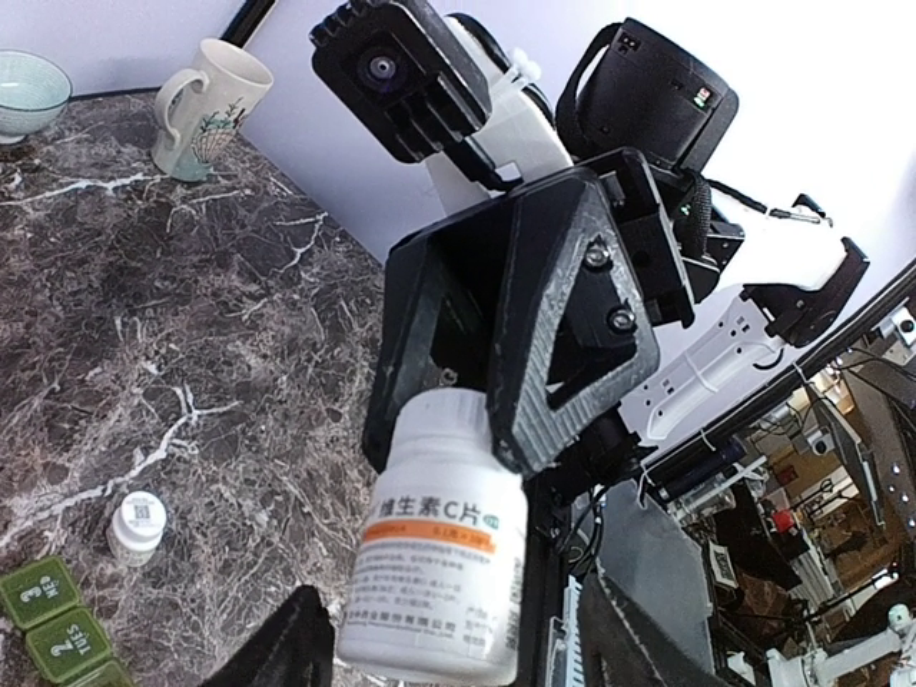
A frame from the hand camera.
Q1. My fingers vs the small bottle at [138, 521]: how far apart, left to right?
[1] left by 159 mm
[2] right by 159 mm
A1. 1

Q2. Which vertical adjustment, up or down in the camera picture, aims the jaws straight at the translucent green organizer at [67, 644]?
[1] up
[2] down
A2. 2

Q3. How big is the sideways gap from the hand to the translucent green organizer at [67, 644], and which way?
[1] right by 183 mm
[2] left by 183 mm
A3. 2

Q4. Along the approach direction, how far is the translucent green organizer at [67, 644] past the fingertips, in millimetres?
A4. 20 mm

